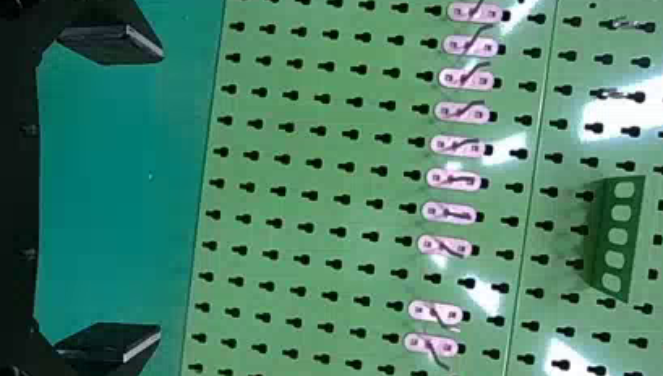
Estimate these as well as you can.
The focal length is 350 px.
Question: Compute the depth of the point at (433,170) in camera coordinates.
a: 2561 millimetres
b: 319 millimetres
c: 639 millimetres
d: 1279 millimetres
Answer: c: 639 millimetres

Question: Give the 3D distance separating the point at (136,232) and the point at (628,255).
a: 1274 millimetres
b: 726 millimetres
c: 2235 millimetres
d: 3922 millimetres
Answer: b: 726 millimetres

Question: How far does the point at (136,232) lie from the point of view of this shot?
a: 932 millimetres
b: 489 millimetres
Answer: b: 489 millimetres

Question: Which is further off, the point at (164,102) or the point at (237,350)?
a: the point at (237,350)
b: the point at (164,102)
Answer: a: the point at (237,350)

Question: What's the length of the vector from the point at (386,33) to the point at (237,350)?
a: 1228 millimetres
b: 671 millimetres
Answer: b: 671 millimetres

